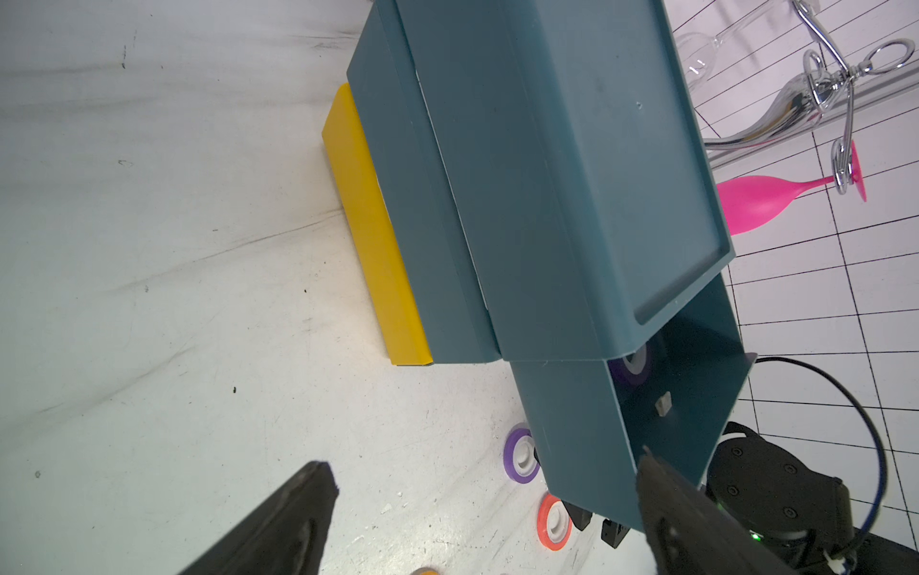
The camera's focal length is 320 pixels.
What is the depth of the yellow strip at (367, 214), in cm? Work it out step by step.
Physical span: about 19.5 cm
Edges: (333, 103), (413, 364)
Span in pixels = sqrt((413 - 333)^2 + (364 - 103)^2) = 273 px
Depth = focal length * physical span / span in pixels = 320 * 19.5 / 273 = 22.9 cm
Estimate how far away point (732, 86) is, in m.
0.535
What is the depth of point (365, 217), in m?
0.247
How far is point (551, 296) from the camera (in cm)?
13.8
